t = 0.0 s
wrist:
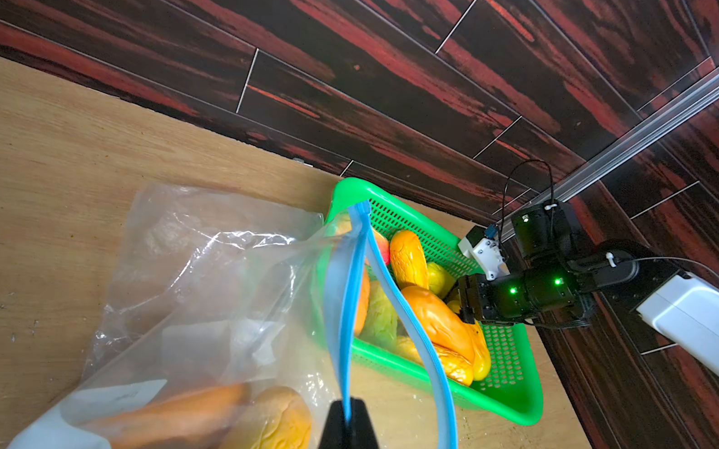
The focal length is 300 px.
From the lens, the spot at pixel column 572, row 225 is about 37.6 cm away.
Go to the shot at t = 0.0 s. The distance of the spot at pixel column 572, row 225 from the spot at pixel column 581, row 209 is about 45.7 cm.
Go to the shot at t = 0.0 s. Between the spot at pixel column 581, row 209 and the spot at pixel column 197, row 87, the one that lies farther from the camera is the spot at pixel column 581, row 209.
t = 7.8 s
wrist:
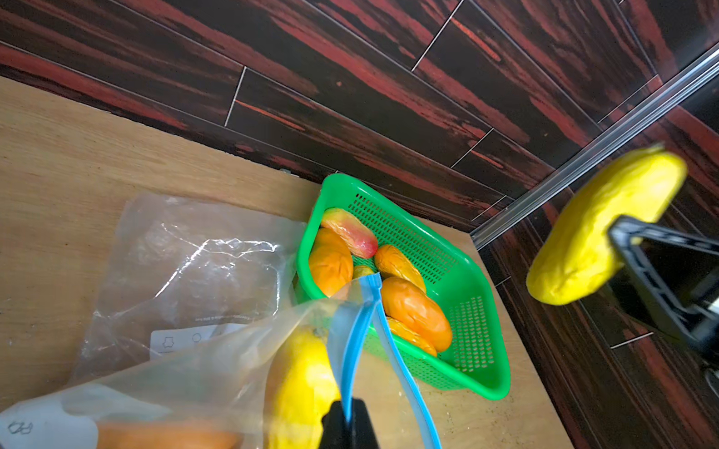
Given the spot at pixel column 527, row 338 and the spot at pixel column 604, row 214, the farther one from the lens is the spot at pixel column 527, row 338.
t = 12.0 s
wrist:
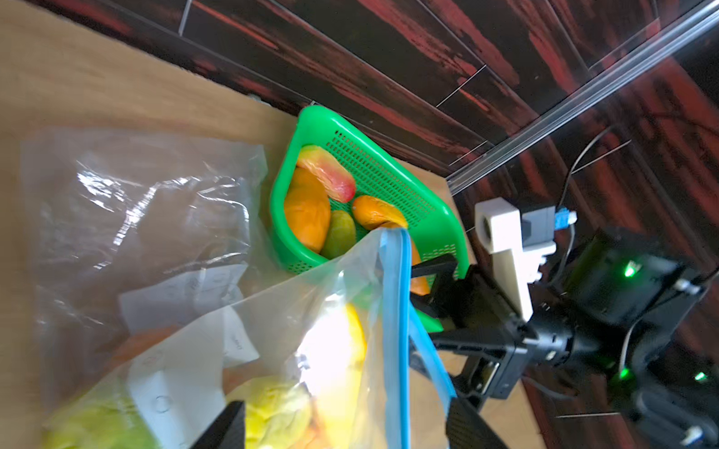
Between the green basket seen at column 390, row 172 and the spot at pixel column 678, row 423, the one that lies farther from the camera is the green basket seen at column 390, row 172.
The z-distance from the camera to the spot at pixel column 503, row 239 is 22.7 cm.
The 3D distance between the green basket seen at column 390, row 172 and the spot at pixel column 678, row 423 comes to 41.7 cm.
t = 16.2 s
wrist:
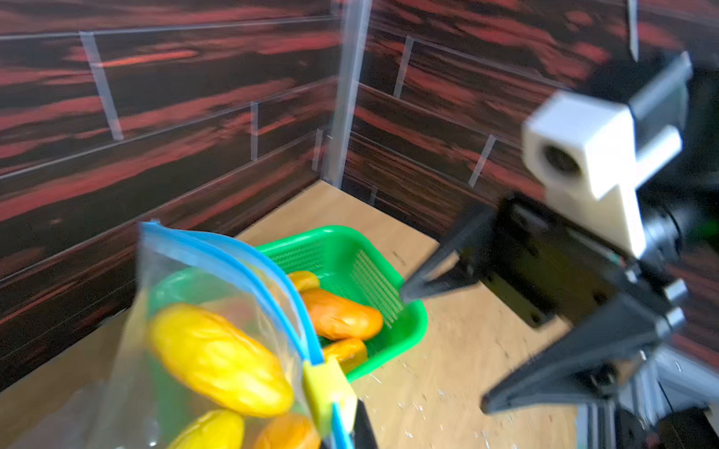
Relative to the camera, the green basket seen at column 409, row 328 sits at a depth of 48.2 cm.
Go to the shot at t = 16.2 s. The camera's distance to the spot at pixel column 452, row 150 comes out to 70.1 cm.
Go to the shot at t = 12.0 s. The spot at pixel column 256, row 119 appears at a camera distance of 50.3 cm.
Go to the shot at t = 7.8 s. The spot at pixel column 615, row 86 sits 62.6 cm from the camera.
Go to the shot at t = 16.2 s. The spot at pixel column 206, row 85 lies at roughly 45.0 cm from the camera.
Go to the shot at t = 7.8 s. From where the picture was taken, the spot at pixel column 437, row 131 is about 61.0 cm away.
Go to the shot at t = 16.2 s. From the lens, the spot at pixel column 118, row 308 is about 47.1 cm away.
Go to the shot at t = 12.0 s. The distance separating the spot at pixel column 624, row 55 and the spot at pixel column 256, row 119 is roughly 73.3 cm.
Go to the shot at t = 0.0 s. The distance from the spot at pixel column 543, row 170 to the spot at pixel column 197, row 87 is 71.9 cm.
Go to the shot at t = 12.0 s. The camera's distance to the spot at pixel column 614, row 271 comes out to 24.3 cm.
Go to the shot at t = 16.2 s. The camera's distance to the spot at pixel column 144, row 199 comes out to 43.4 cm.
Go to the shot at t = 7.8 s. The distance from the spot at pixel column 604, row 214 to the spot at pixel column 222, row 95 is 47.6 cm.
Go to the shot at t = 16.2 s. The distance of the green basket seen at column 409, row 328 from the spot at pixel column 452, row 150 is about 39.7 cm.
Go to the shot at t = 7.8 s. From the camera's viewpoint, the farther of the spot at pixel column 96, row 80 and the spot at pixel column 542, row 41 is the spot at pixel column 542, row 41.
